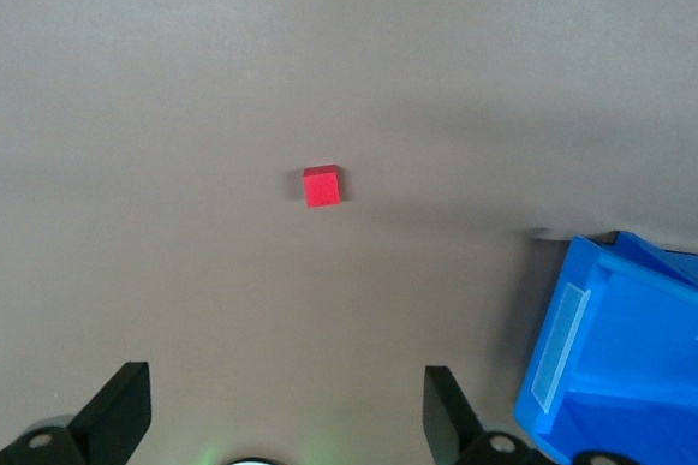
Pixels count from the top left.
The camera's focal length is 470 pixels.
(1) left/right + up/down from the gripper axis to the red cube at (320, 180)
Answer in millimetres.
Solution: 13 mm right, 73 mm up
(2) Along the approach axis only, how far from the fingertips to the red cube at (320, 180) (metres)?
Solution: Roughly 0.328 m
